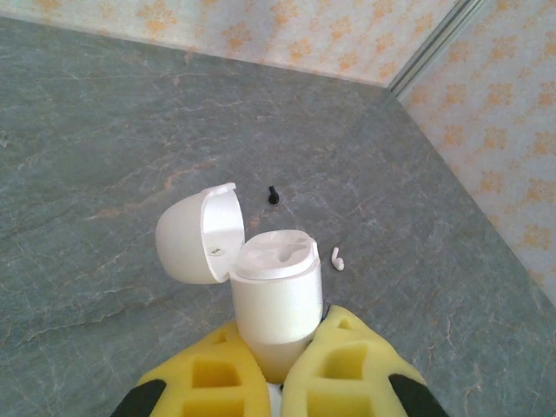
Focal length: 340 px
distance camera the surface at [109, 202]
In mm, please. 355 millimetres.
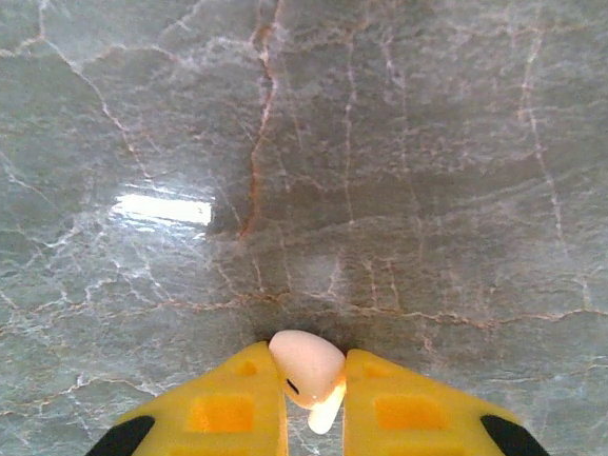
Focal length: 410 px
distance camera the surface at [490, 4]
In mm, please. 54 millimetres.
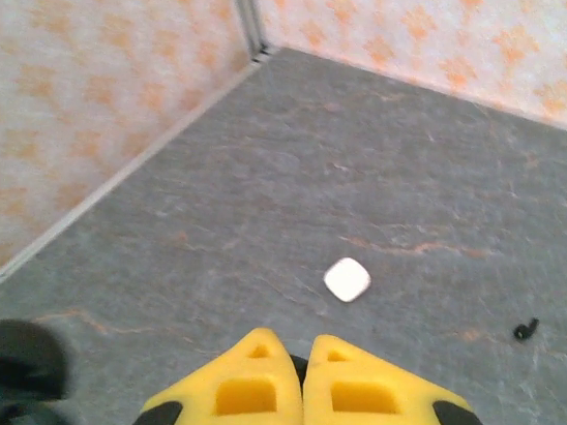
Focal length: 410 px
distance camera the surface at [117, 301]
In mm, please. 524 millimetres.
